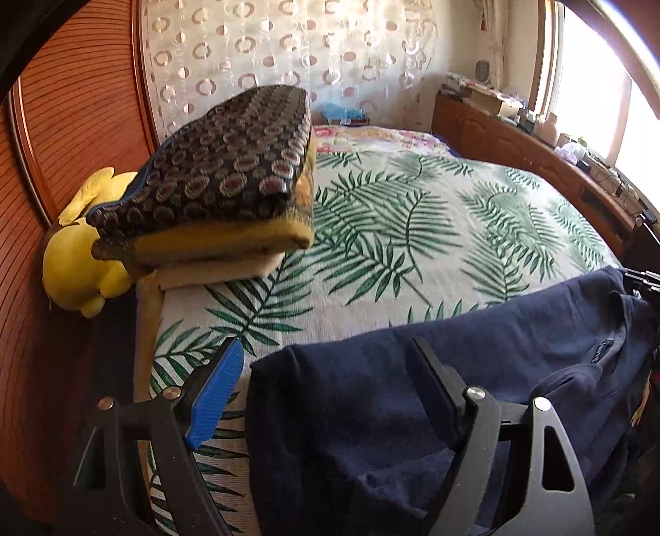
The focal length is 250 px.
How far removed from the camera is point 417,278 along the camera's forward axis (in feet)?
0.616

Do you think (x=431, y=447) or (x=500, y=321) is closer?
(x=431, y=447)

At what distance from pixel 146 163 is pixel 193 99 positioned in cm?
188.8

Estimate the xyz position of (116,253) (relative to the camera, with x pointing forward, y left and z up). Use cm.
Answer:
(14.3, 15.5, 1.7)

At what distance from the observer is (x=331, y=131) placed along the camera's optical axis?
119.5cm

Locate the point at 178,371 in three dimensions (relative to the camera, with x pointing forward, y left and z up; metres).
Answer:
(0.133, 0.091, -0.059)

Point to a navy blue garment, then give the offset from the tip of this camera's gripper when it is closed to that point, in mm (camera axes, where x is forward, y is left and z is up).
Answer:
[371,412], offset (-14, -24, -35)

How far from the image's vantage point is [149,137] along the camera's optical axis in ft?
2.643

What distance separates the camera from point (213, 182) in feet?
0.437

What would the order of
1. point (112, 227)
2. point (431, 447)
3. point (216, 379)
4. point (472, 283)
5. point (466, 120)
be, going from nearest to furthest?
point (216, 379), point (431, 447), point (112, 227), point (472, 283), point (466, 120)

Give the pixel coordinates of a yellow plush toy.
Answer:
(78,263)

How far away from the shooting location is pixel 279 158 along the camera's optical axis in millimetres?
152

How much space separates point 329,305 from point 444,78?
7.968ft

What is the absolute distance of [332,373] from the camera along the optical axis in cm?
12.4

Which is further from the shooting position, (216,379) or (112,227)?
(112,227)

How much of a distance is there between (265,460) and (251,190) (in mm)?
142

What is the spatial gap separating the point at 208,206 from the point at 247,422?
12.3 cm

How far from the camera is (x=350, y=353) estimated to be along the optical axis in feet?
0.437

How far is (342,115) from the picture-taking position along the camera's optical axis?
1.636 meters
